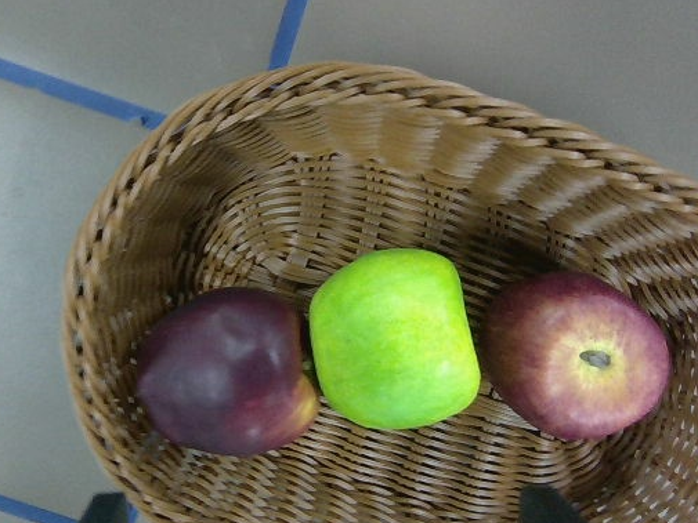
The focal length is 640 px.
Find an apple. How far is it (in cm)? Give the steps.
Position in the image: (575, 355)
Opposite edges: (515, 411), (629, 298)
Size in pixels = √((629 − 515)² + (411 − 298)²) = 161 px
Actual size ≈ 6.9 cm
Distance = focal length × actual size / size in pixels = 640 × 6.9 / 161 = 27.4 cm
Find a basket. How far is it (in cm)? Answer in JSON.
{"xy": [286, 173], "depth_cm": 32.2}
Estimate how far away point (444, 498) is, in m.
0.345
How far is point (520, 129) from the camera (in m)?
0.262
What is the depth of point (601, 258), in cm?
32.5
